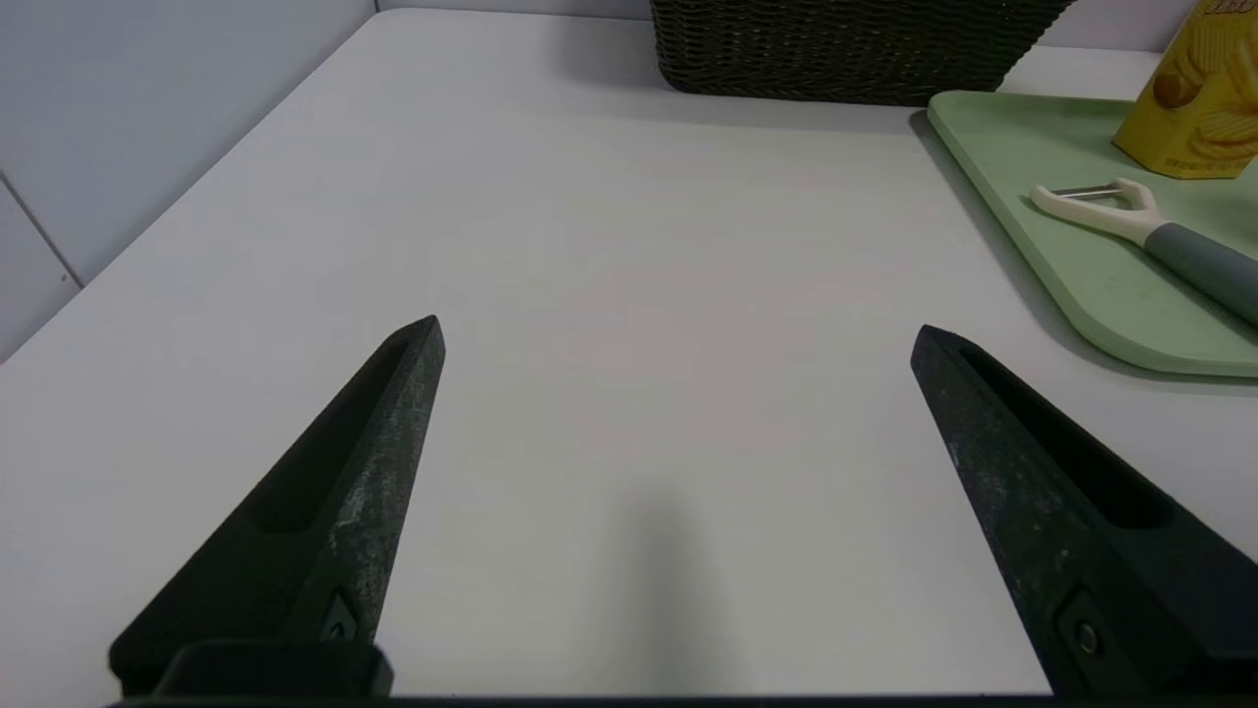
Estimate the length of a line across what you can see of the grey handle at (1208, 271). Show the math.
Real size ≈ 2.2 cm
Endpoints: (1198, 287), (1226, 245)
Size in pixels = √((1226 − 1198)² + (287 − 245)²) = 50 px
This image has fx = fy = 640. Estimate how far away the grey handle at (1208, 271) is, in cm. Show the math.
Distance = focal length × real size / size in pixels = 640 × 2.2 / 50 = 28.2 cm
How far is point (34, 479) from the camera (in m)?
0.20
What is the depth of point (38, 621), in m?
0.17
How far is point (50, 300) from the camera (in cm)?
25.6
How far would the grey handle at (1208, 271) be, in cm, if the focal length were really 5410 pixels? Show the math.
Distance = focal length × real size / size in pixels = 5410 × 2.2 / 50 = 238.0 cm
